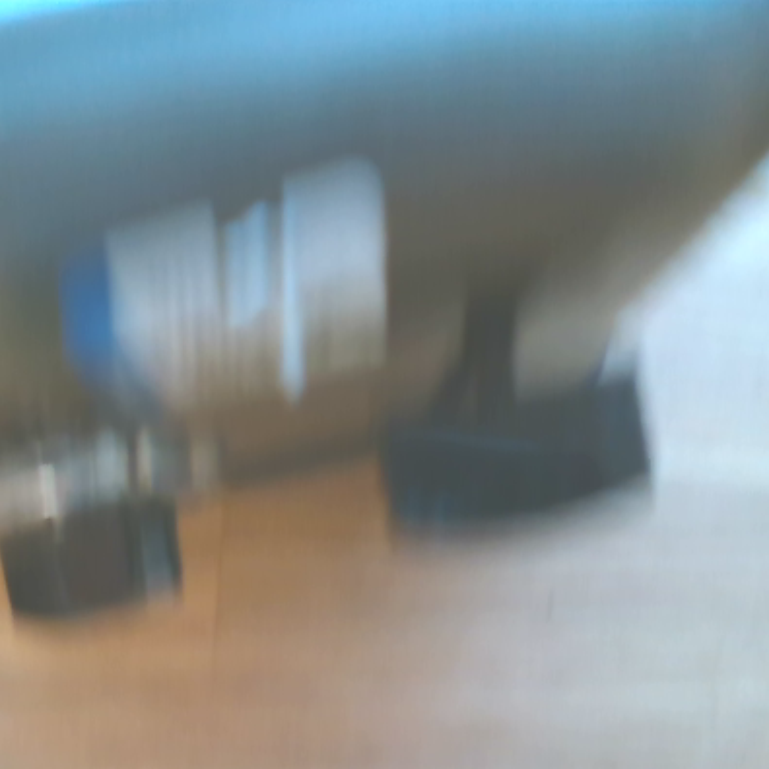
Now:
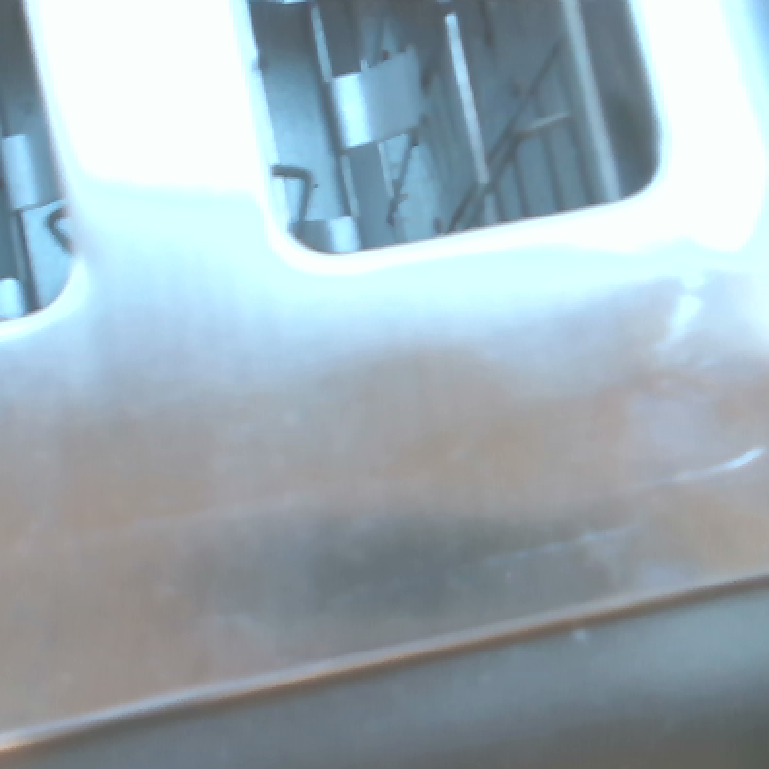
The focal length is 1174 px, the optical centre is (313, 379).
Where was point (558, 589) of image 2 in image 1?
out of view
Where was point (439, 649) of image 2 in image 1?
out of view
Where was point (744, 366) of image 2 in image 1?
out of view
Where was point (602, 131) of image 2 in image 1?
out of view
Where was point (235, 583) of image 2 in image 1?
out of view
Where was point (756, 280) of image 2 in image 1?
out of view
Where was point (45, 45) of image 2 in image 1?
out of view
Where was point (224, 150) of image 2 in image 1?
out of view
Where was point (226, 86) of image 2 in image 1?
out of view
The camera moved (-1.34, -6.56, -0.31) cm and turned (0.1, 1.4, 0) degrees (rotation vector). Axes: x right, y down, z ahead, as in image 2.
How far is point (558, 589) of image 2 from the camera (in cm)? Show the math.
Match in image 1: out of view, so can't triangulate
Depth ≈ 10.0 cm
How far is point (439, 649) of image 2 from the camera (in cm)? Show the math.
Match in image 1: out of view, so can't triangulate
Depth ≈ 9.9 cm
